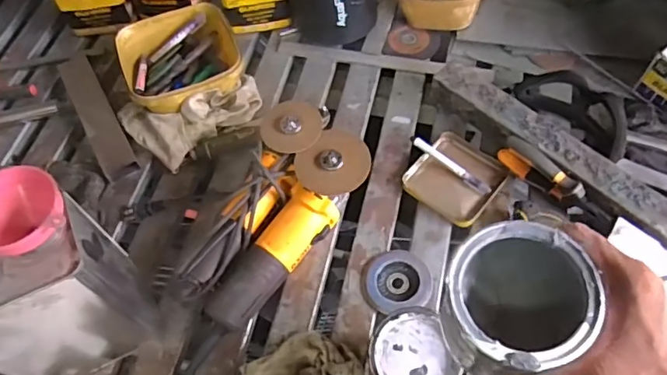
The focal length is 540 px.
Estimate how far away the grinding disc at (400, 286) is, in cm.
70.1
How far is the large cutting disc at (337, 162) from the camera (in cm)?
69.6
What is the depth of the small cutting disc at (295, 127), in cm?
72.6
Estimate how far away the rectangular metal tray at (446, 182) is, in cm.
77.3
